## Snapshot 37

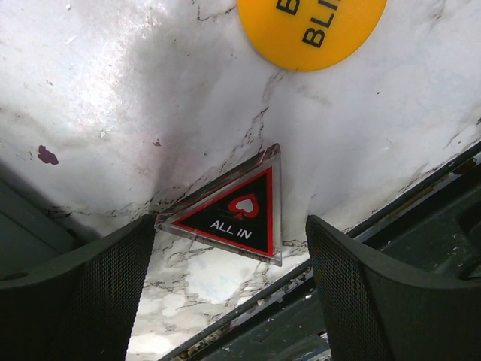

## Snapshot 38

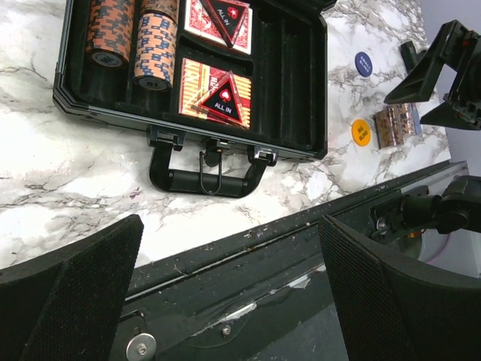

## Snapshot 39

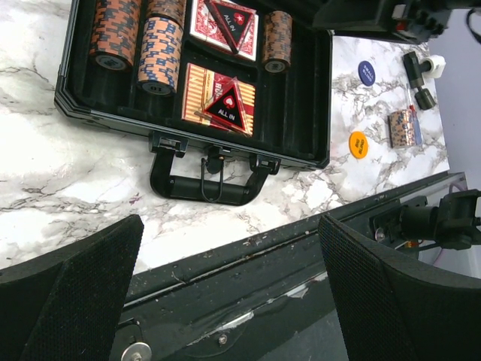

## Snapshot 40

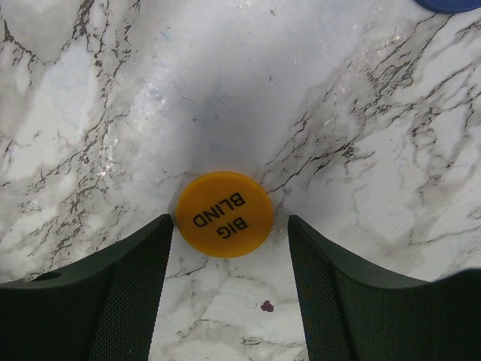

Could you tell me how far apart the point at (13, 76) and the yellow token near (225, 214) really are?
As the crow flies, the point at (13, 76) to the yellow token near (225, 214) is 10.8cm.
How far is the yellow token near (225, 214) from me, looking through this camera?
The distance between the lens and the yellow token near (225, 214) is 14.4cm.
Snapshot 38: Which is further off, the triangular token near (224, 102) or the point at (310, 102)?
Of the triangular token near (224, 102) and the point at (310, 102), the one sitting further away is the point at (310, 102).
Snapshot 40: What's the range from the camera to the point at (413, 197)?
The point at (413, 197) lies at roughly 14.6cm from the camera.
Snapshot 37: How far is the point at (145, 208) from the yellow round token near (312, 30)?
The distance from the point at (145, 208) to the yellow round token near (312, 30) is 10.8cm.
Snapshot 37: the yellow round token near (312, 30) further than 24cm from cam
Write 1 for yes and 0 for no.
0
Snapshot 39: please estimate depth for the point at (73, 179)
The point at (73, 179) is at a depth of 27.9cm.
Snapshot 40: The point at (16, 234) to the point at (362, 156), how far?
Between the point at (16, 234) and the point at (362, 156), the distance is 18.3cm.
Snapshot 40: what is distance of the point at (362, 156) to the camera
The point at (362, 156) has a depth from the camera of 13.7cm.
